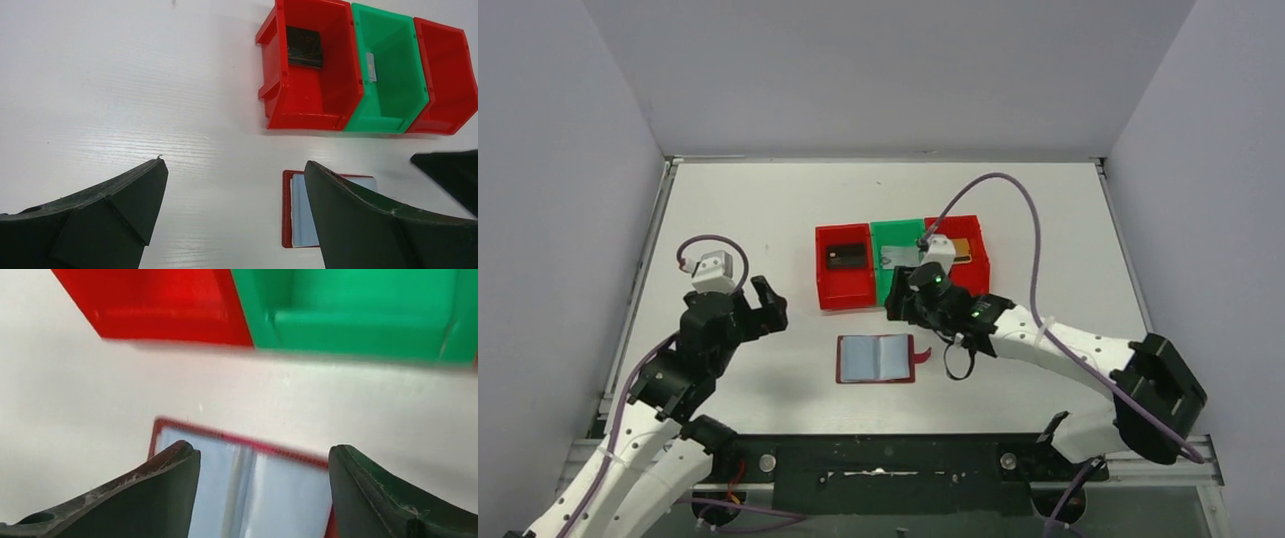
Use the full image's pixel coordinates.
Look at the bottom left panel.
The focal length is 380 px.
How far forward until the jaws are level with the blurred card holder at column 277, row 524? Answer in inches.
0.9 inches
